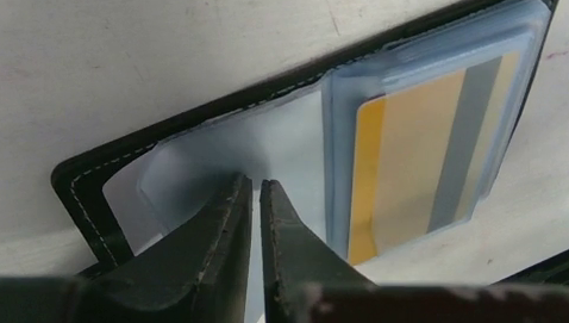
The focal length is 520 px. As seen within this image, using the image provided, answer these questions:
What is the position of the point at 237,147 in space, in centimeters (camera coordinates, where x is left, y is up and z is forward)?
(1.3, 0.4, 14.2)

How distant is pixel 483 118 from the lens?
0.553 ft

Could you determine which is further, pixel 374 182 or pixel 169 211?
pixel 374 182

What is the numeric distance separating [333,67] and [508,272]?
0.939 ft

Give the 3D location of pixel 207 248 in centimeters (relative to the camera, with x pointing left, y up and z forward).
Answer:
(1.4, -1.5, 9.3)

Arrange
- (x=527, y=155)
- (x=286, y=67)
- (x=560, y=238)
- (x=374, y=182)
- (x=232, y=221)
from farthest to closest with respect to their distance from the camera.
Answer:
(x=560, y=238), (x=527, y=155), (x=374, y=182), (x=286, y=67), (x=232, y=221)

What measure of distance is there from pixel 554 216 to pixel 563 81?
5.64 inches

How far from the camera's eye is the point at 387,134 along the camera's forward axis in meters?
0.152

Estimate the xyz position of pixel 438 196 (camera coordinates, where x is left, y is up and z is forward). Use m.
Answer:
(-0.056, -0.012, 0.191)

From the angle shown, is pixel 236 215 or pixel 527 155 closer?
pixel 236 215

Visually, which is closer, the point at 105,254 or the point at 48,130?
the point at 48,130

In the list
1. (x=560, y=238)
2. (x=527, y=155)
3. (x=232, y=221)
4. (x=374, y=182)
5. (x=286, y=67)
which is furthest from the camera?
(x=560, y=238)

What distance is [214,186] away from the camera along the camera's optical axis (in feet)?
0.490

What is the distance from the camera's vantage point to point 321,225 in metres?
0.188

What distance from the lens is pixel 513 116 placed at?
0.587ft

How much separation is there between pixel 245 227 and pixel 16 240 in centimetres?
5.9

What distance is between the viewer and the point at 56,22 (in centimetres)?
9.7

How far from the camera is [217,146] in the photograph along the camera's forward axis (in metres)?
0.139

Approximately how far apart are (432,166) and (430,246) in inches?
4.02

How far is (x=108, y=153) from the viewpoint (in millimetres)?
123

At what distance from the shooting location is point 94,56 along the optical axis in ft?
0.349

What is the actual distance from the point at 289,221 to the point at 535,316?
0.077 metres
